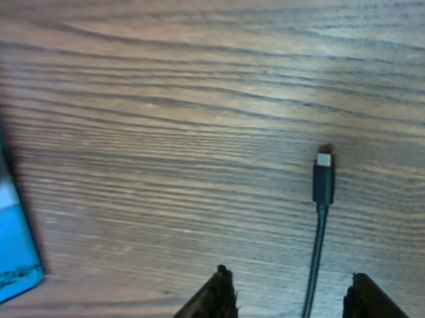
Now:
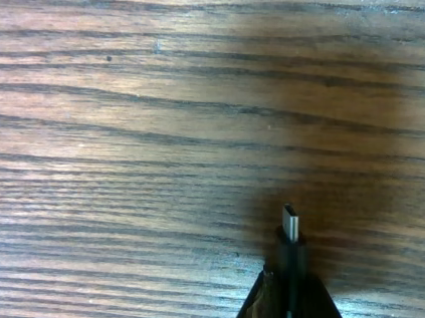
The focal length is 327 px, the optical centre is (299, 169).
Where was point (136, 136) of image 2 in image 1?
[248, 114]
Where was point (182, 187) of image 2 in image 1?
[269, 142]
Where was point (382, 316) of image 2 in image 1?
[368, 220]
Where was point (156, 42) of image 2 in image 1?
[266, 70]
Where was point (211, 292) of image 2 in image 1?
[276, 203]
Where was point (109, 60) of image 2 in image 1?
[241, 77]
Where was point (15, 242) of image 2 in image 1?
[171, 169]
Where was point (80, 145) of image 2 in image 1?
[219, 118]
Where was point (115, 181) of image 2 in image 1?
[233, 137]
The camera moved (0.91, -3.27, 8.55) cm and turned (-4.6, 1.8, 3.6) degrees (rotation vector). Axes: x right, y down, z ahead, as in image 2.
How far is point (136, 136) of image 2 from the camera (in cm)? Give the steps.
In image 1: (248, 114)
Lens distortion: small
With the camera's turn undone = (248, 114) rotated by (4.6, -1.8, -3.6) degrees = (232, 90)
Shift in x = 232 - 136 = 96 px
Pixels from centre = 232 - 299 = -67 px
Depth = (focal length * move right - pixels from centre * move ahead) / shift = (327 * 0.91 - (-67) * 8.55) / 96 = (297.57 - (-572.85)) / 96 = 870.42 / 96 = 9.1 cm
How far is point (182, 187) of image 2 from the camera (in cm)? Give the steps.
In image 1: (269, 142)
Lens distortion: small
With the camera's turn undone = (269, 142) rotated by (4.6, -1.8, -3.6) degrees = (256, 118)
Shift in x = 256 - 182 = 74 px
Pixels from centre = 256 - 299 = -43 px
Depth = (focal length * move right - pixels from centre * move ahead) / shift = (327 * 0.91 - (-43) * 8.55) / 74 = (297.57 - (-367.65)) / 74 = 665.22 / 74 = 9.0 cm
